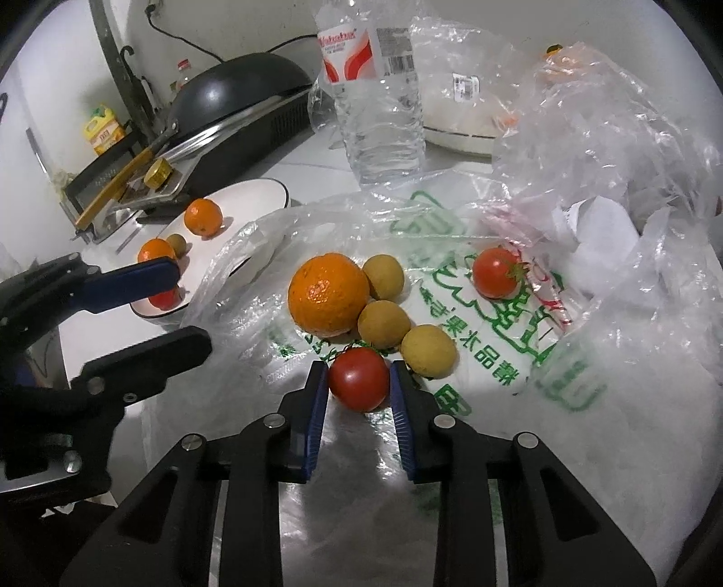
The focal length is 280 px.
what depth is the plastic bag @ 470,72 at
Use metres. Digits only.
0.20
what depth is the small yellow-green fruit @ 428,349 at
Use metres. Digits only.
0.12
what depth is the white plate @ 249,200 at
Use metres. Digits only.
0.26
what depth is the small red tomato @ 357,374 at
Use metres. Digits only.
0.11
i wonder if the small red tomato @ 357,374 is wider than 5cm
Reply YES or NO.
NO
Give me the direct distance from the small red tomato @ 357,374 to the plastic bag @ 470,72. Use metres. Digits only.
0.30
